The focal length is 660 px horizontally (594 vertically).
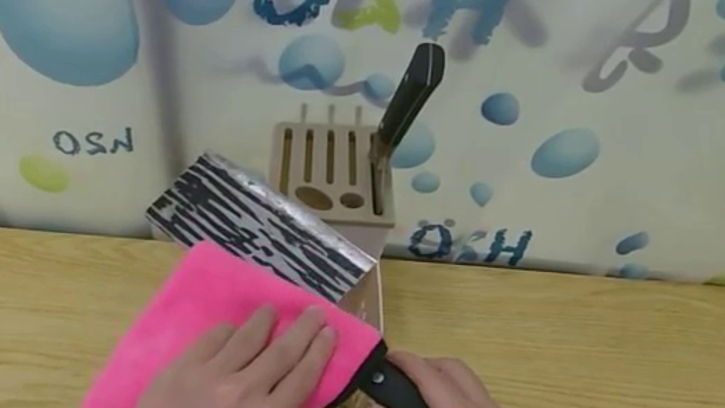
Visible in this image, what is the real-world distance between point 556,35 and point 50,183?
1.592ft

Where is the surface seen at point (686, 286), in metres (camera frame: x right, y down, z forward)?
(0.328, 0.097, 0.772)

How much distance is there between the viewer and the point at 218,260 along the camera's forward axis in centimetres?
44.8

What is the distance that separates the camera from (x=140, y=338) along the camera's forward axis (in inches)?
15.86

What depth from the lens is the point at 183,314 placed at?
41.6 centimetres

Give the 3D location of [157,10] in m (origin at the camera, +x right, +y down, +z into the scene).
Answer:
(-0.160, -0.169, 0.502)

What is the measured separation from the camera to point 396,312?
0.703m

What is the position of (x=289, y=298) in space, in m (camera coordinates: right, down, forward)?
(-0.050, 0.071, 0.443)

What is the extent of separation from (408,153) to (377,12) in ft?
0.535

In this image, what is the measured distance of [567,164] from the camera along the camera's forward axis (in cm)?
68.1

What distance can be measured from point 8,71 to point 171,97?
146 mm

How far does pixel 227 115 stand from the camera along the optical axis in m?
0.623

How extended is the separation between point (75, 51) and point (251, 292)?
282 mm

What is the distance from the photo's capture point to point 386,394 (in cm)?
41.1

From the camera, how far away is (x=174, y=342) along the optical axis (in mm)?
404

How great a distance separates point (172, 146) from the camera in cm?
62.0

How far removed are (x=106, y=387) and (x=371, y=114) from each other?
373 millimetres
